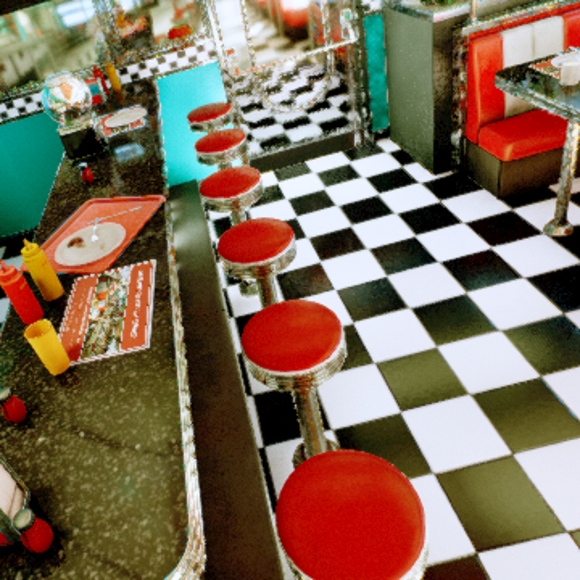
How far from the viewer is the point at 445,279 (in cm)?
330

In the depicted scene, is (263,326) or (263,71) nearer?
(263,326)

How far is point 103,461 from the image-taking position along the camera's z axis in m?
1.18

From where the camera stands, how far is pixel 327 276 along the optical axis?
350 centimetres

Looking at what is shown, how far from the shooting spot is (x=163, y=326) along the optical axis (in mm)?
1534

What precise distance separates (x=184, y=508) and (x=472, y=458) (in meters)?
1.64

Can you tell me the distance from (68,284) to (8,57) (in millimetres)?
3070

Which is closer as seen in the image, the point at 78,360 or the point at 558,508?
the point at 78,360

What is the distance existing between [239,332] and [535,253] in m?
1.84

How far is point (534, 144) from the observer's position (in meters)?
3.63

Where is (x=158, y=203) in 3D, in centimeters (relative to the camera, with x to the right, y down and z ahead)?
(-57, -37, 215)

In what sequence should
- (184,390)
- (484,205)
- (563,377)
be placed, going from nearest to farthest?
(184,390) → (563,377) → (484,205)

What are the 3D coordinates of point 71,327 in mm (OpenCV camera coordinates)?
(-714, 123, 1594)

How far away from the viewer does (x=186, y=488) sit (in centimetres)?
110

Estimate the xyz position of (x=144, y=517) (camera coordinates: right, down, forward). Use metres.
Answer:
(-0.31, 0.47, 1.06)

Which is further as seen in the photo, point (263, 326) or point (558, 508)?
point (558, 508)

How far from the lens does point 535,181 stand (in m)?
3.86

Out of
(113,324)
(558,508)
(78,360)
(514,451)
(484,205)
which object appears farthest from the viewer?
(484,205)

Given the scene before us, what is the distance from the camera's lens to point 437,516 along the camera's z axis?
2194 mm

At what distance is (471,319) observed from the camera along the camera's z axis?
118 inches

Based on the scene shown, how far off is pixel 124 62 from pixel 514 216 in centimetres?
315

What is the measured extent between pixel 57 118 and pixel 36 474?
2.06m

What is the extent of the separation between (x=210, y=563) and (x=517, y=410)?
59.1 inches
